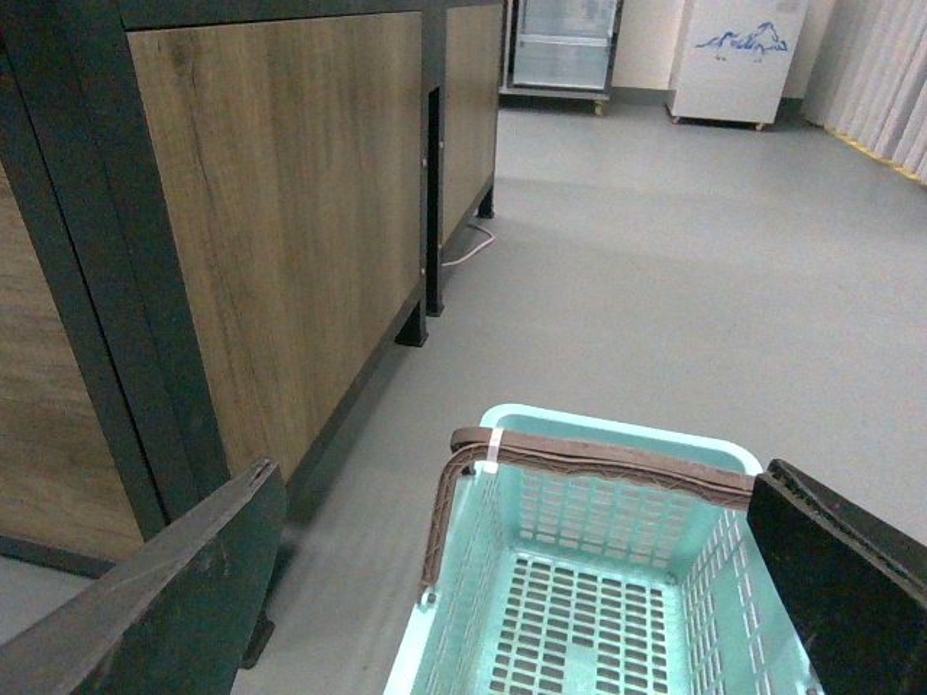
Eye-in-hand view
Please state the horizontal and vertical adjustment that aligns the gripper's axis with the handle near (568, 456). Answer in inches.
3.1 to the right / 9.4 down
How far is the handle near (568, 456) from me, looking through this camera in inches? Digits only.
18.7
